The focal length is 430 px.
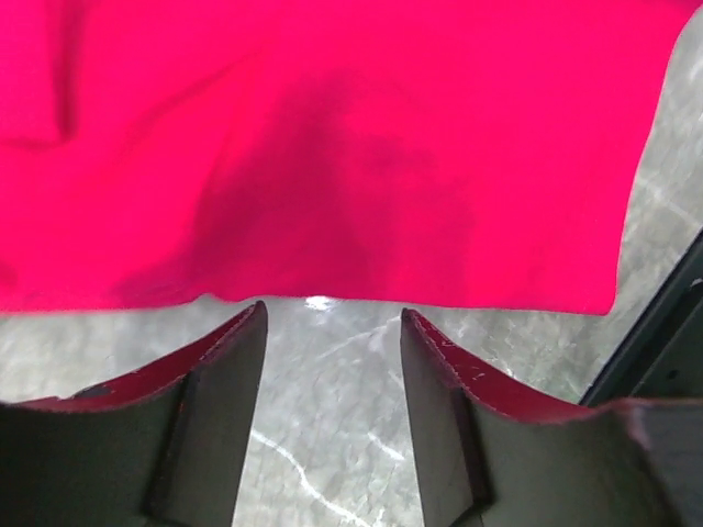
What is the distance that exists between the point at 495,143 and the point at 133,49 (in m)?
0.137

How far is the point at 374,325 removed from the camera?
0.196 m

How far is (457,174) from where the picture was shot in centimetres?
17.5

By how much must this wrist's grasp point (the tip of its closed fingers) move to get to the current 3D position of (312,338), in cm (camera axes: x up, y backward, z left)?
(-1.5, -4.4, 1.1)

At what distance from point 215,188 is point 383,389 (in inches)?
4.76

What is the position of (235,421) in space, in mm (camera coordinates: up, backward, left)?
(-41, -113, 30)

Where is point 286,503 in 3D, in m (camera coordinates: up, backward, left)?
(-0.124, -0.223, 0.033)

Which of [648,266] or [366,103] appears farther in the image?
[648,266]

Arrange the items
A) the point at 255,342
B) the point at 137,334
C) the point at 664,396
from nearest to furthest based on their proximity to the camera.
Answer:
the point at 255,342, the point at 137,334, the point at 664,396

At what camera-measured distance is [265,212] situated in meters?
0.165

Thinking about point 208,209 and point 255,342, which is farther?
point 208,209

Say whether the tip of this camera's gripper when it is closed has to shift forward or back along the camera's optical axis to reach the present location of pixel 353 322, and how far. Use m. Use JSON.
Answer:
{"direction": "forward", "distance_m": 0.044}

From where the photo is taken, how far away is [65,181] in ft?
0.500

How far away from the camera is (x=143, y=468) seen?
2.54 inches

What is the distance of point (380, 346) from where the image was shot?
7.87 inches

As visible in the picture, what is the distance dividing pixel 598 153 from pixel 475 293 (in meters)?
0.079

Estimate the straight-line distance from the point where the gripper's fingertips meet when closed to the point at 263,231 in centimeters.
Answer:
4.6

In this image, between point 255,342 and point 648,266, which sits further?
point 648,266

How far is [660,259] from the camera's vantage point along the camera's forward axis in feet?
0.687

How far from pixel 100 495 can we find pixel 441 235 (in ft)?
0.494

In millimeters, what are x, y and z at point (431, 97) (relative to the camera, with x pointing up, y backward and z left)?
(64, -163, -31)

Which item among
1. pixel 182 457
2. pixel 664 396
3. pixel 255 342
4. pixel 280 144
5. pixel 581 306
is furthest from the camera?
pixel 664 396

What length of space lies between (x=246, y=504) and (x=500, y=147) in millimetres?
210

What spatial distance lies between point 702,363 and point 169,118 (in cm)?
27.9

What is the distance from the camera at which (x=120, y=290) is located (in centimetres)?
16.8

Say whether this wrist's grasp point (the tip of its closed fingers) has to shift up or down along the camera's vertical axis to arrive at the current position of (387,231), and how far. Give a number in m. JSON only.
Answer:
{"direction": "up", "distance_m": 0.032}

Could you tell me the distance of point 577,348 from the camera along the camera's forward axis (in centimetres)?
22.0
